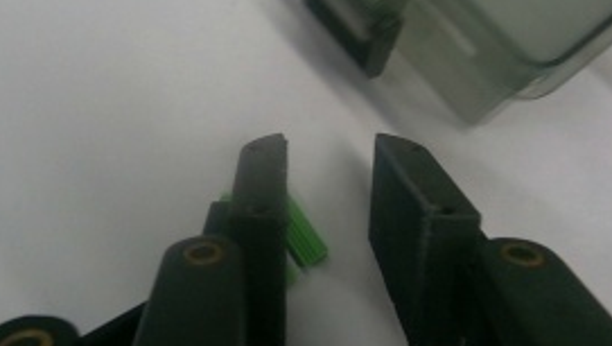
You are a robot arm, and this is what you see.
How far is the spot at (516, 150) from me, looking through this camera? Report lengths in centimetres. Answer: I'd estimate 11.8 cm.
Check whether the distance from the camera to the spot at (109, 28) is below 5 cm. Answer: No.
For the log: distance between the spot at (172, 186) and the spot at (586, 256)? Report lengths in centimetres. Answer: 9.8 cm
